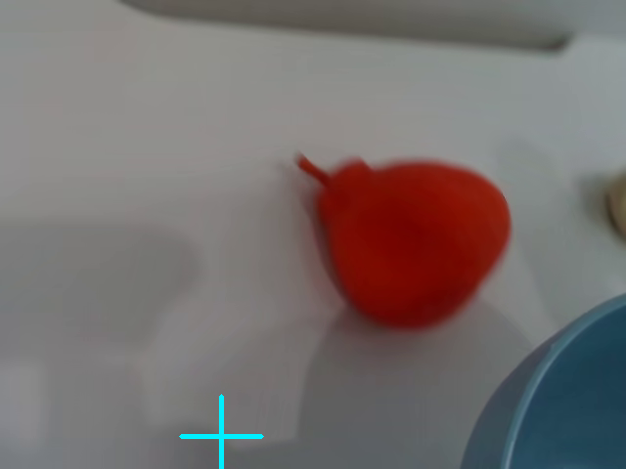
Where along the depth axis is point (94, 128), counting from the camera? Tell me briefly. It's about 26.1 centimetres away.
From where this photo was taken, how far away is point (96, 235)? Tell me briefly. About 23.9 centimetres from the camera.
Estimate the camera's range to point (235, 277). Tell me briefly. The camera is 25.6 centimetres from point (235, 277).
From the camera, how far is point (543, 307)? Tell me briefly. Estimated at 32.5 centimetres.
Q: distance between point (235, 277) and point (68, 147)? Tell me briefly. Approximately 8.9 centimetres.
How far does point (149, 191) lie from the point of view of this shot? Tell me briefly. I'd estimate 25.8 centimetres.
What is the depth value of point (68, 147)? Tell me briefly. Somewhere near 25.2 centimetres.
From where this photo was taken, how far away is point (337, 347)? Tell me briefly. It's about 26.2 centimetres away.
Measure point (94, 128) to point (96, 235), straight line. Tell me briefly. Just about 5.2 centimetres.
